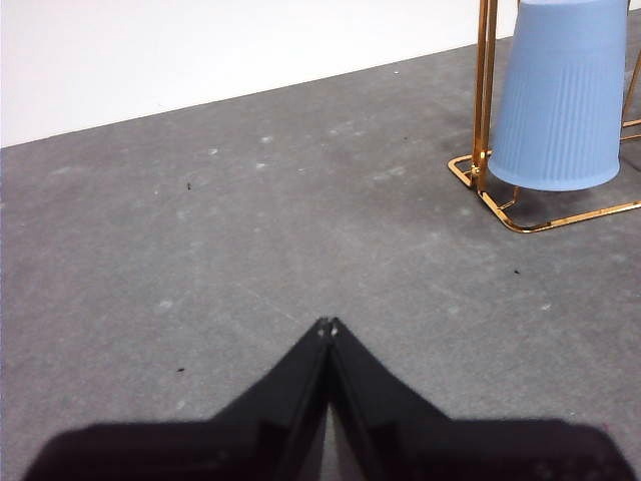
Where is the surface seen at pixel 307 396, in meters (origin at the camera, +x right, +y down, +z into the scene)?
(-0.004, 0.031, 0.091)

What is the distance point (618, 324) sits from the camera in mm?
255

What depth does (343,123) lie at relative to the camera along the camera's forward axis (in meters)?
0.55

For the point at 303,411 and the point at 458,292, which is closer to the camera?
the point at 303,411

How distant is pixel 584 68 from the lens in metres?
0.26

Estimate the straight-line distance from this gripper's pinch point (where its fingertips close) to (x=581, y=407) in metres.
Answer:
0.16

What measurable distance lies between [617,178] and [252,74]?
51.5 cm

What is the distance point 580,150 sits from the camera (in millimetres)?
279

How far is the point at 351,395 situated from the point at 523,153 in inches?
10.06

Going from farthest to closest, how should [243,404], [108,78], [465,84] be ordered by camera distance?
1. [108,78]
2. [465,84]
3. [243,404]

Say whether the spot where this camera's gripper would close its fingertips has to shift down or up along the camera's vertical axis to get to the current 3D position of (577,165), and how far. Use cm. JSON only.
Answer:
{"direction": "up", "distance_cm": 7.4}

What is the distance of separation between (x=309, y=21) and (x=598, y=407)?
627 millimetres

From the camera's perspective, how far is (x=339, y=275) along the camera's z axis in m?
0.32

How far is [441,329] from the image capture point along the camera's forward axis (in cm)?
27.0

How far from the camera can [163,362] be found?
0.28 meters

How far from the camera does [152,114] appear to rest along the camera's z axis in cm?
68.4

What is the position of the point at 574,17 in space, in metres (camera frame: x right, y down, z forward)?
(0.134, -0.122, 0.248)

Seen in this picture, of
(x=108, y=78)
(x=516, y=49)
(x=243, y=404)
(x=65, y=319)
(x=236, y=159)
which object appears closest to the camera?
(x=243, y=404)

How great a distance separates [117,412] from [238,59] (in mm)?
556

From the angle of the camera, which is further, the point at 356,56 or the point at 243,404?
the point at 356,56

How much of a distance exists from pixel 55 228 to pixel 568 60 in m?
0.44

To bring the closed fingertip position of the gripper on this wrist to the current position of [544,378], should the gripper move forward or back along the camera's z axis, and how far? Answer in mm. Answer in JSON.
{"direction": "forward", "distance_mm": 101}

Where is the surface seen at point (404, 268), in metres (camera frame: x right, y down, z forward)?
(0.053, 0.019, 0.319)

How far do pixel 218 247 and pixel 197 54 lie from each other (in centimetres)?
40.5

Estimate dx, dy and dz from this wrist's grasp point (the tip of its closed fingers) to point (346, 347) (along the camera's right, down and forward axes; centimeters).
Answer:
(0.4, -0.2, -2.4)

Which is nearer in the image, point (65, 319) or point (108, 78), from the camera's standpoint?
point (65, 319)

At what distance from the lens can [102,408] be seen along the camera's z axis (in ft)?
0.85
